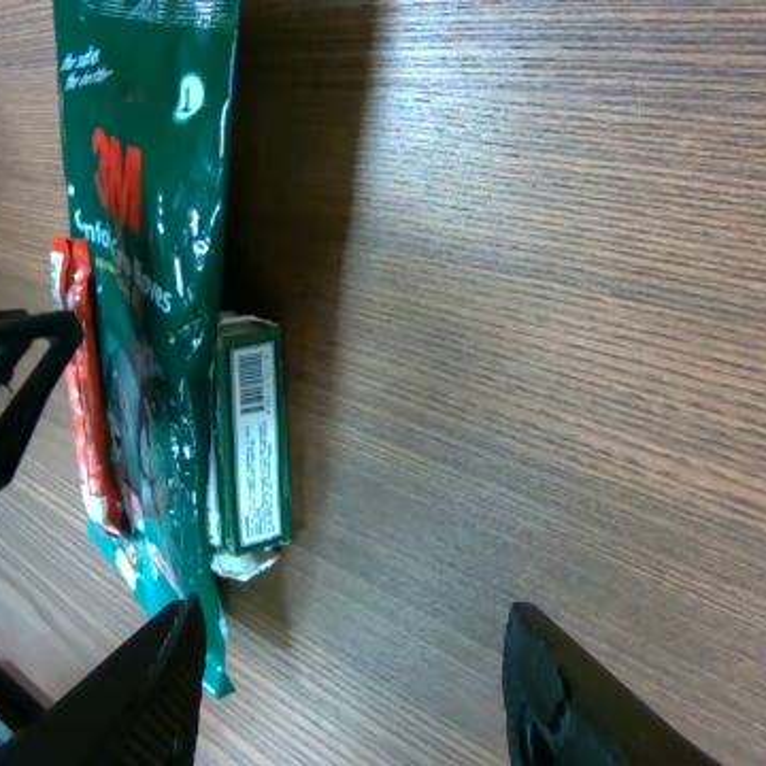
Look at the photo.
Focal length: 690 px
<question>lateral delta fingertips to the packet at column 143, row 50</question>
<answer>70 millimetres left.</answer>
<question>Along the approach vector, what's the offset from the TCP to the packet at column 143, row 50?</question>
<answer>About 178 millimetres along the axis.</answer>
